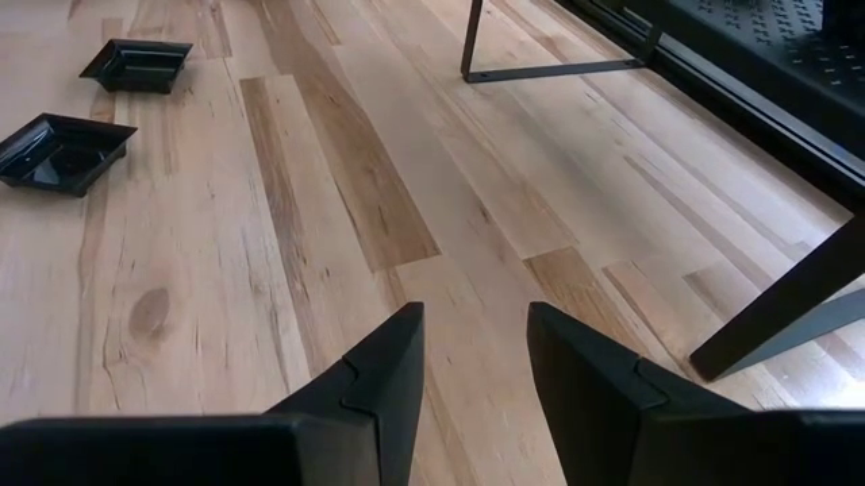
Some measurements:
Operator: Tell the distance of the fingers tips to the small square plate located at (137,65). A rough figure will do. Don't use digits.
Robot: Thirty-nine centimetres
